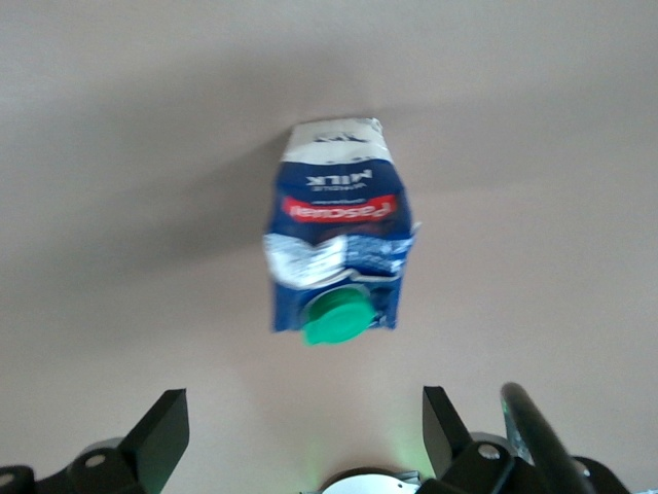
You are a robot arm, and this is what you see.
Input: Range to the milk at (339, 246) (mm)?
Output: Approx. 196 mm
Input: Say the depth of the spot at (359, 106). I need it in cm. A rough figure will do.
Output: Approx. 33 cm
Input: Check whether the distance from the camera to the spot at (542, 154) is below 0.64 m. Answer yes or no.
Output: Yes
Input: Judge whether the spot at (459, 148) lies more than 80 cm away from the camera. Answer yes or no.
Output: No
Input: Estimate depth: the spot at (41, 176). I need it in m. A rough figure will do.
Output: Approx. 0.35 m
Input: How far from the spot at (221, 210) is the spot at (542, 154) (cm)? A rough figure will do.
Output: Approx. 30 cm
